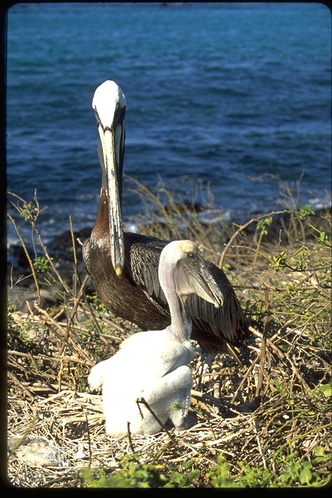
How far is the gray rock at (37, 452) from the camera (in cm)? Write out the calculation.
Edges: (8, 448), (64, 453)
True size ≈ 31.9 cm
Apparent size = √((64 - 8)² + (453 - 448)²) = 56 px
Focal length ≈ 700 px
Depth = focal length · true size / apparent size = 700 · 31.9 / 56 = 398.8 cm
